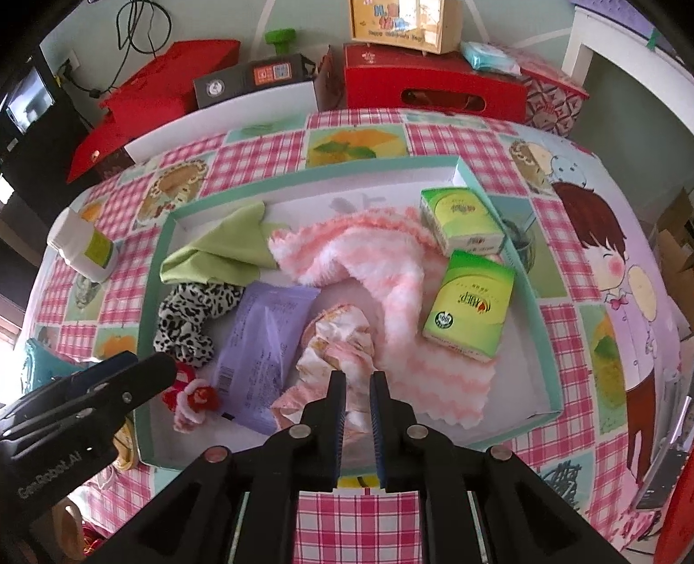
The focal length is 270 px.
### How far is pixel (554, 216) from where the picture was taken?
22.0 cm

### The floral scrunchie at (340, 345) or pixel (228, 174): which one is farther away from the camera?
pixel (228, 174)

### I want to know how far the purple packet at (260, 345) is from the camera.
16.9 cm

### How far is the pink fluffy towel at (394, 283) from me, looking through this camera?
15.9 cm

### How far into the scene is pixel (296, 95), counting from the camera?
34.5 cm

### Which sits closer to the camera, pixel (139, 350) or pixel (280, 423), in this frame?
pixel (280, 423)

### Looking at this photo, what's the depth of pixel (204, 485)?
4.9 cm

